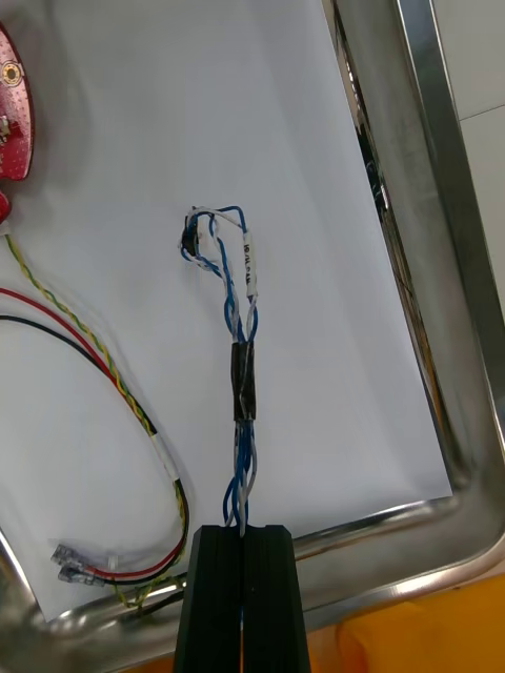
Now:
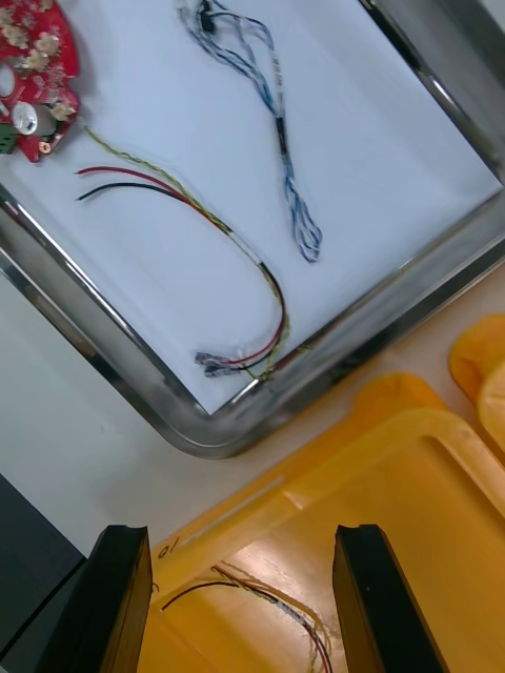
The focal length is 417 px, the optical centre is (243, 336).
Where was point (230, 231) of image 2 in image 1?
[154, 433]
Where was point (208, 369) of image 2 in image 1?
[65, 571]
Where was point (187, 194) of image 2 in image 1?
[116, 369]
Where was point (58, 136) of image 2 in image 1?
out of view
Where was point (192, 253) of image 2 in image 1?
[94, 436]
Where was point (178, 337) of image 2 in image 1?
[38, 520]
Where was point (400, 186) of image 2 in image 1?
[359, 454]
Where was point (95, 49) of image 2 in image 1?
[60, 150]
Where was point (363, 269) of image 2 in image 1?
[289, 521]
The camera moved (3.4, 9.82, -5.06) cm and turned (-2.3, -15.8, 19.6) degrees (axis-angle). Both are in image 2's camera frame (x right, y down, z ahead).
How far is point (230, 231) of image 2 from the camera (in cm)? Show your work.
In image 1: (154, 433)
Lens distortion: small
Corrected for the turn = (154, 433) rotated by (2.3, 15.8, -19.6) degrees = (302, 419)
Shift in y = 419 - 231 = 188 px
Pixels from centre = 419 - 336 = 83 px
Depth = (focal length × move down - pixels from centre × move ahead) / shift = (417 × 9.82 - 83 × (-5.06)) / 188 = (4094.94 - (-419.98)) / 188 = 4514.92 / 188 = 24.0 cm
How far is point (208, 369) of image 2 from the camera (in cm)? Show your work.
In image 1: (65, 571)
Lens distortion: small
Corrected for the turn = (65, 571) rotated by (2.3, 15.8, -19.6) degrees = (268, 563)
Shift in y = 563 - 369 = 194 px
Pixels from centre = 563 - 336 = 227 px
Depth = (focal length × move down - pixels from centre × move ahead) / shift = (417 × 9.82 - 227 × (-5.06)) / 194 = (4094.94 - (-1148.62)) / 194 = 5243.56 / 194 = 27.0 cm
